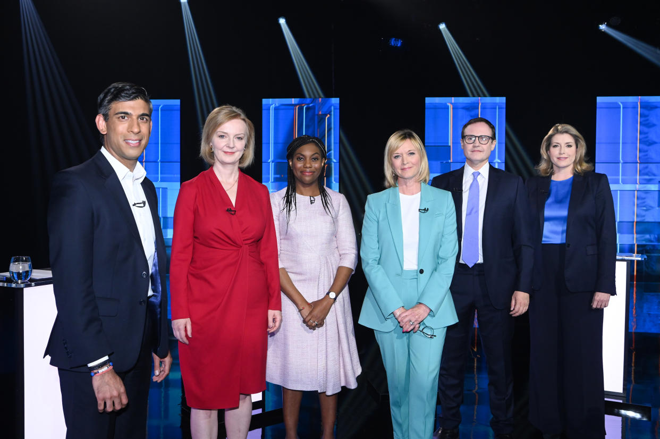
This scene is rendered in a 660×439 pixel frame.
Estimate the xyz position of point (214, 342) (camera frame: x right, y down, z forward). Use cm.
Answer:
(-52, 55, 227)

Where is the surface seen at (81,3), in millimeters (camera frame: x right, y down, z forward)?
(-2882, -2500, 5801)

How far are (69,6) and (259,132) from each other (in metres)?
2.58

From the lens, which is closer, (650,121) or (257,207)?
(257,207)

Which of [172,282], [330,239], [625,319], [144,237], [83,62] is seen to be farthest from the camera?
[83,62]

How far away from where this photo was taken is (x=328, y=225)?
272cm

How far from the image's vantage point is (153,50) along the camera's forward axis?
19.7 feet

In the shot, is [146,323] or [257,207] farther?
[257,207]

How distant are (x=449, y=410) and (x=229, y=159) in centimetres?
193

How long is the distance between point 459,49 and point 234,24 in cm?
272

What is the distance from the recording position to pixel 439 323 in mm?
2506

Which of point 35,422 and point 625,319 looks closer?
point 35,422

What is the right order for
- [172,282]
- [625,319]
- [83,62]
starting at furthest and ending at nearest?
[83,62] > [625,319] > [172,282]

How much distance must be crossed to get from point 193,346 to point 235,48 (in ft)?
15.3

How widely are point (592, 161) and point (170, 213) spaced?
532cm

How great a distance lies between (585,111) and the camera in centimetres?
580

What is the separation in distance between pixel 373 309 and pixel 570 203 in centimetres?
136

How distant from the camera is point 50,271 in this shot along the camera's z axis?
2.93 meters

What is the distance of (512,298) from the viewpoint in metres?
2.84

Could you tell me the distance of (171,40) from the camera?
19.8 feet

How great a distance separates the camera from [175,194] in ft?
21.4

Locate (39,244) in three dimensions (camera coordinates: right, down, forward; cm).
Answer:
(-337, 29, 580)

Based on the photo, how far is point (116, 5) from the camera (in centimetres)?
588
